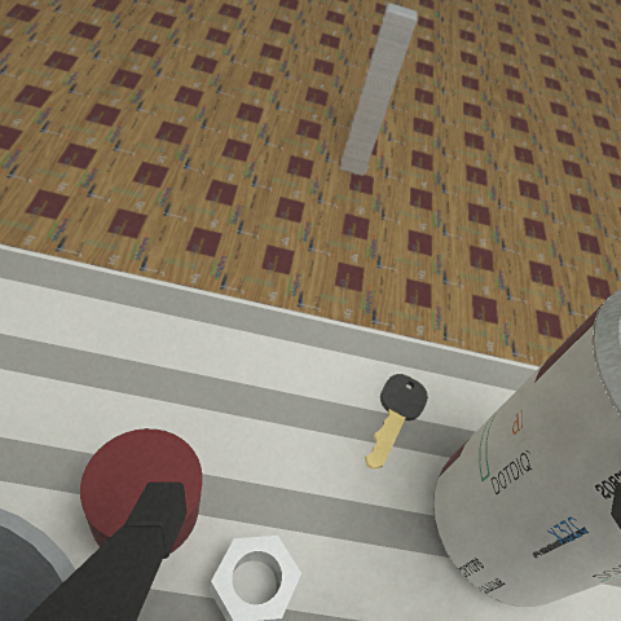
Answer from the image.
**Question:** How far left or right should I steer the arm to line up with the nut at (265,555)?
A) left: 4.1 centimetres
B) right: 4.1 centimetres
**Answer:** A

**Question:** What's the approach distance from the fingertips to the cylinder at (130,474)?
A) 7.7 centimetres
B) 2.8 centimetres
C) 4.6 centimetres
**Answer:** C

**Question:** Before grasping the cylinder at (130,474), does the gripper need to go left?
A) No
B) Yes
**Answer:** B

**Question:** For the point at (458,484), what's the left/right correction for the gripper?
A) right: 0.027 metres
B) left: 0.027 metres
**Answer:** A

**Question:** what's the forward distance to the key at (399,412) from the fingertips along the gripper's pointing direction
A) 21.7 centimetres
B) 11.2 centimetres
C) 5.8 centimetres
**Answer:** B

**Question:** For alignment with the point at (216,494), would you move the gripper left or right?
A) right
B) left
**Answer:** B

